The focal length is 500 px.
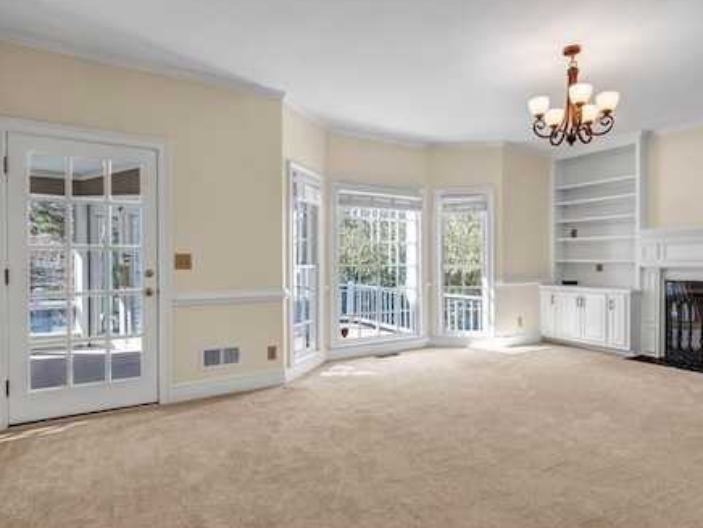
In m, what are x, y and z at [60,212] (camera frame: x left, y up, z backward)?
(2.02, 0.36, -3.62)

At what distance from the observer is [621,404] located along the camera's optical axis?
3.73 metres

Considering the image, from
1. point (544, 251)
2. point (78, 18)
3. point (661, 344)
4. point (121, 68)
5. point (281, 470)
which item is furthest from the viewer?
point (544, 251)

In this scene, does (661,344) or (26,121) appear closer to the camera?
(26,121)

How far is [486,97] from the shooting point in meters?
4.56

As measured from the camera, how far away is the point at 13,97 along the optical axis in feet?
11.4

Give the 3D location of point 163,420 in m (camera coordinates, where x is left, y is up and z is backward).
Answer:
(1.30, -1.10, -3.56)

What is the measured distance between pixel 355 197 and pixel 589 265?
3.35 m

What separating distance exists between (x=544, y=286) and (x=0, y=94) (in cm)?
594

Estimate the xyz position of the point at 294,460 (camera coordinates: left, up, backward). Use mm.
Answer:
(313, -1106, -2809)

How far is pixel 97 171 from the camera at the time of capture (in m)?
3.77

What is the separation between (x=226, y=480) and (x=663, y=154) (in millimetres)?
5644

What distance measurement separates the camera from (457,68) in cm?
389

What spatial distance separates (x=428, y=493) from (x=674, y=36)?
10.9ft

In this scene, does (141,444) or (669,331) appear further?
(669,331)

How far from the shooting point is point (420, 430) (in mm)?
3258

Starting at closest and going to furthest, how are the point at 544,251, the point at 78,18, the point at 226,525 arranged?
the point at 226,525
the point at 78,18
the point at 544,251

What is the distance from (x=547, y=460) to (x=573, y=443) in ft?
1.19

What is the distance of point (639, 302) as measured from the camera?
5.60 meters

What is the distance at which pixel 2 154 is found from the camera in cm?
345

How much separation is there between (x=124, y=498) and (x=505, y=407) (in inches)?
102

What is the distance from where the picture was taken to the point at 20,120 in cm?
349

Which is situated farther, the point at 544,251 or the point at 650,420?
the point at 544,251
